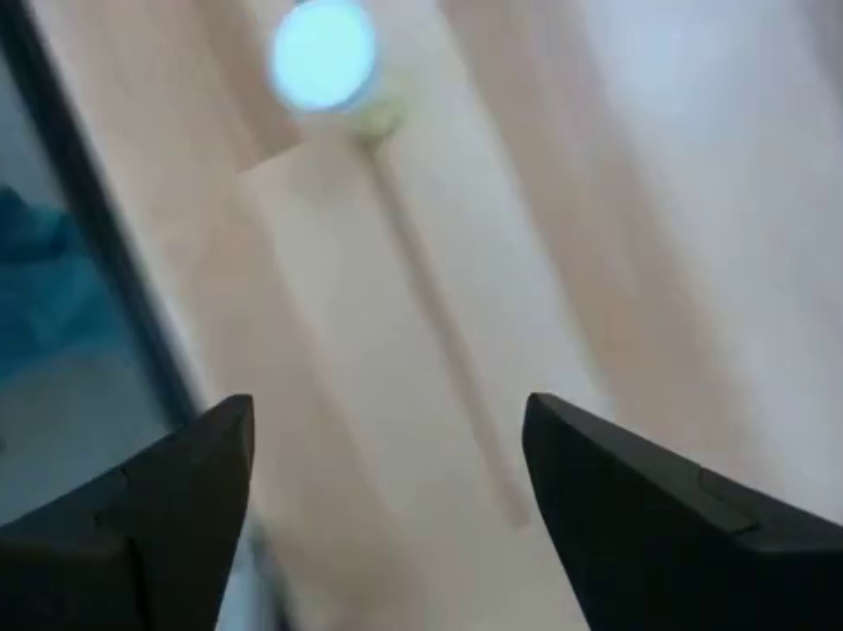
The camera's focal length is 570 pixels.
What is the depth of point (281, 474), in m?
0.226
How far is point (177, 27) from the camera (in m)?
0.211
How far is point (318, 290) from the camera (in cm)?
21.2
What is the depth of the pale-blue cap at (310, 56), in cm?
14.5
